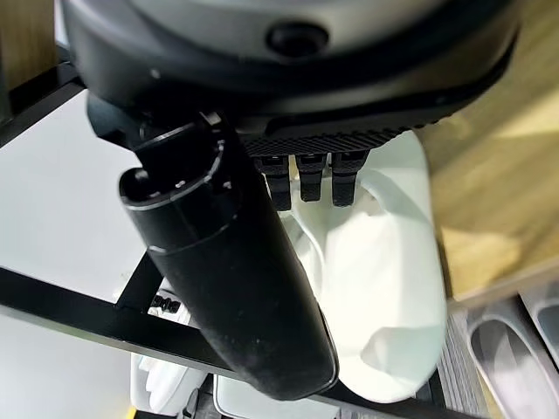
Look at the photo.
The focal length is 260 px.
From the camera's point of view, how much farther is point (419,240) than point (130,96) in inches? Answer in a sentence.
Taking point (130,96) as the reference, point (419,240) is farther away by 4.2 in.
Compute the depth of point (248,330) in camera coordinates. Use inches. Answer in a sentence.
The image puts point (248,330) at a depth of 2.4 in.
Given point (476,121) and point (416,271), return the one farther from the camera. Answer in a sentence.
Looking at point (476,121) and point (416,271), the one further back is point (476,121).
